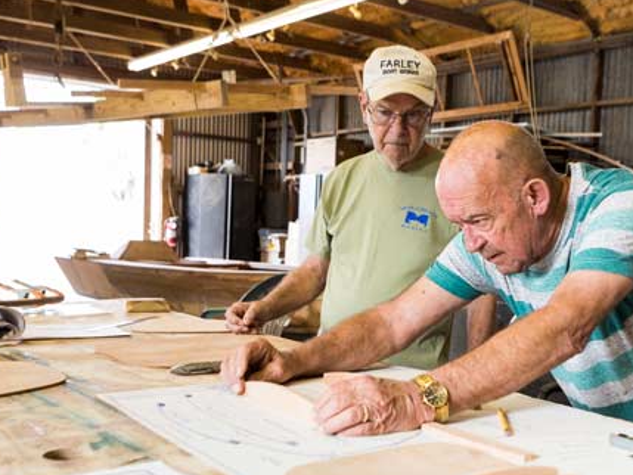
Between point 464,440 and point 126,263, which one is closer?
point 464,440

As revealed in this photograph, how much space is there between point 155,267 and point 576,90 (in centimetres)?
635

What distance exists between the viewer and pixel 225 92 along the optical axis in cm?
300

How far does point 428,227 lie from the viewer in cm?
228

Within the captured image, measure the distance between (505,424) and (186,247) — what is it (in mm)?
12431

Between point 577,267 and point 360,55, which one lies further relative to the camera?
point 360,55

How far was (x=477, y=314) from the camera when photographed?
2295 millimetres

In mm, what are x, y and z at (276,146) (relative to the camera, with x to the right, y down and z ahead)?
(-727, -1749, 14196)

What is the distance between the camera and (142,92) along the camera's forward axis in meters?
3.30

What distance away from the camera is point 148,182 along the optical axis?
12.9 m

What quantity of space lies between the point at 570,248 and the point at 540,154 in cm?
22

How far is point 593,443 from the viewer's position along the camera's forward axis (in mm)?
1004

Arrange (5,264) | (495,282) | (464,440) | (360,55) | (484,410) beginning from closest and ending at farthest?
(464,440) < (484,410) < (495,282) < (360,55) < (5,264)

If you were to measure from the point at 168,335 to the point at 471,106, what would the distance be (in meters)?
8.70

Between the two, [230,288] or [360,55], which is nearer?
[230,288]

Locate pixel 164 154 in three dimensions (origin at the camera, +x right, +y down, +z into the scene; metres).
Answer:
(-1.87, -1.04, 9.40)

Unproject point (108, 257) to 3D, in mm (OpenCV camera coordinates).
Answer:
(-1556, 157, 5729)

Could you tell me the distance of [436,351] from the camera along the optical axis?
7.01ft

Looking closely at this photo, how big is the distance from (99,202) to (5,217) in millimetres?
1654

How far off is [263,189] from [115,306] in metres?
11.4

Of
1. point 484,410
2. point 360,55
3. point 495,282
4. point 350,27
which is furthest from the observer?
point 360,55

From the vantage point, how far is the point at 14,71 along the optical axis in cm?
355

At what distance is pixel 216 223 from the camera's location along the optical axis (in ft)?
41.4
